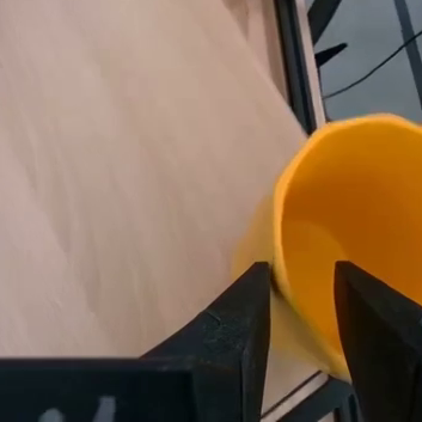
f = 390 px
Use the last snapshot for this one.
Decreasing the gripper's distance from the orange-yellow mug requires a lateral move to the right.
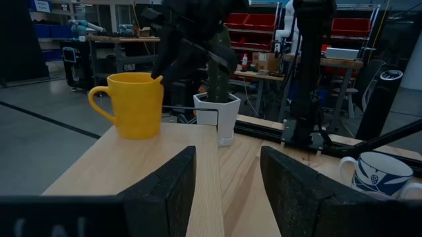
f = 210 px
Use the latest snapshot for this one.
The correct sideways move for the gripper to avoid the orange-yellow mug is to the right.
